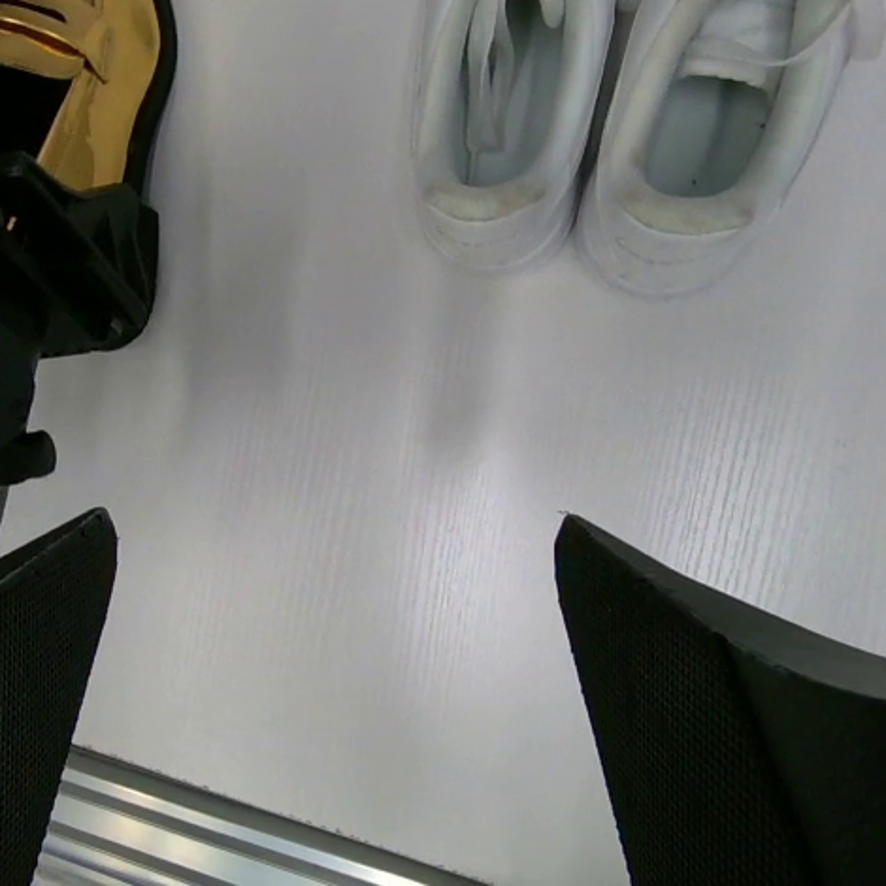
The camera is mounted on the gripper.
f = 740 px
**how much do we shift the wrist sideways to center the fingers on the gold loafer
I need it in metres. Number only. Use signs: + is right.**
-0.13

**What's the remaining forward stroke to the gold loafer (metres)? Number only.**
0.27

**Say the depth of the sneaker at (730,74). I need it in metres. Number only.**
0.27

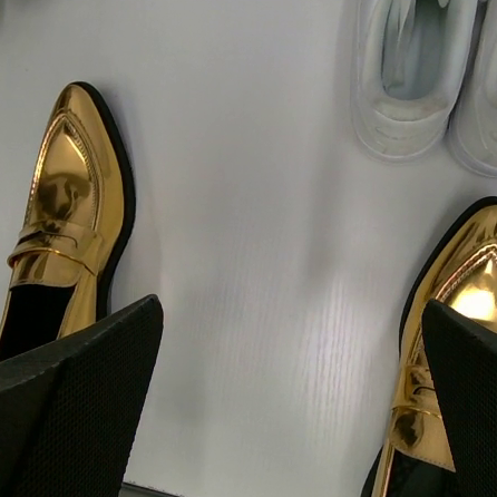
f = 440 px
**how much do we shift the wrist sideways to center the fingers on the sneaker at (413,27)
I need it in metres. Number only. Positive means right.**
0.08

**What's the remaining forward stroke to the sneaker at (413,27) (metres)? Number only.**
0.22

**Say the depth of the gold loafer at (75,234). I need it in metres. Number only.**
0.34

